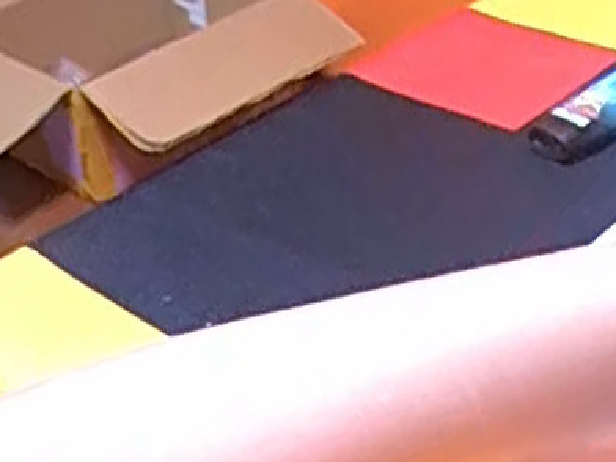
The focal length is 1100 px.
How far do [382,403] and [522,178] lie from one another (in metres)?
0.198

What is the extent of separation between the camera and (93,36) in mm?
1221

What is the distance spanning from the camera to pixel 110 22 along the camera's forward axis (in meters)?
1.214

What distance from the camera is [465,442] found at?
0.833 ft

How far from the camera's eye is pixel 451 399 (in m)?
0.246

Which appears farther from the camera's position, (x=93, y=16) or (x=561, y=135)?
(x=93, y=16)

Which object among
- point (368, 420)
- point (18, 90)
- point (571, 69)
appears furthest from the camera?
point (18, 90)

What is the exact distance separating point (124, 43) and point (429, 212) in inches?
34.73

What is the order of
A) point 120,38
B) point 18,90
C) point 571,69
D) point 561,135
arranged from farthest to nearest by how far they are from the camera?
point 120,38 > point 18,90 > point 571,69 > point 561,135

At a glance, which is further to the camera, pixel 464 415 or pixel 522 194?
pixel 522 194

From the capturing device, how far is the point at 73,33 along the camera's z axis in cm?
119.9

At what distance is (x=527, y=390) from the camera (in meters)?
0.248

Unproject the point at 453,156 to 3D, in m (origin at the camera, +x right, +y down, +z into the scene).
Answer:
(0.057, -0.029, 0.435)

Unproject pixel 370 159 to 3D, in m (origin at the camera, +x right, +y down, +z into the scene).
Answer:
(0.025, -0.029, 0.450)

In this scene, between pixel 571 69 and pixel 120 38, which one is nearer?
pixel 571 69

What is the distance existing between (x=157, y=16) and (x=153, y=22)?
0.011 m

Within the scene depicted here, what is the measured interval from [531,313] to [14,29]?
993 mm

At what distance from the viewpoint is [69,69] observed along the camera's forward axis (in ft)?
3.735

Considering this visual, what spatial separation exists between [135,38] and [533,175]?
2.944 feet

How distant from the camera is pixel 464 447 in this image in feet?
0.835

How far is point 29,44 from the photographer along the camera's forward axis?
1171 millimetres

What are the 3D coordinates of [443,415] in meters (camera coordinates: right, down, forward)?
(0.031, 0.042, 0.248)

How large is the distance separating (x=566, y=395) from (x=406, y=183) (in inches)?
7.79
